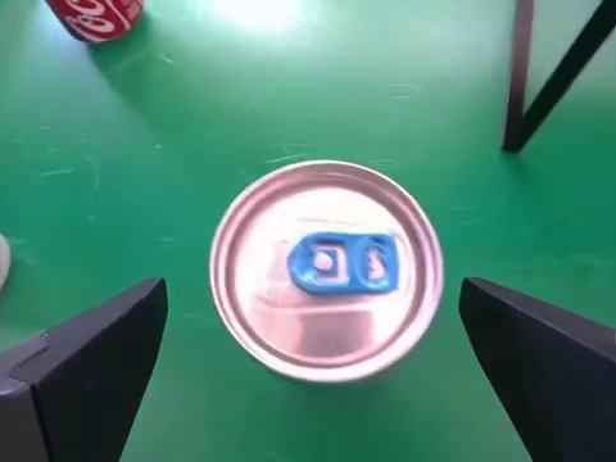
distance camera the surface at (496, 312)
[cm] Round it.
Around 9 cm
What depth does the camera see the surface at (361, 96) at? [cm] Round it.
Around 28 cm
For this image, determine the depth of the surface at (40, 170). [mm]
Around 278 mm
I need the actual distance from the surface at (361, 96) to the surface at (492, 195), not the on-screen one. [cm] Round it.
Around 10 cm
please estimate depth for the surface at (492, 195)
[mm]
Around 246 mm
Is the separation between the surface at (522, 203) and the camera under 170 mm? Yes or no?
No
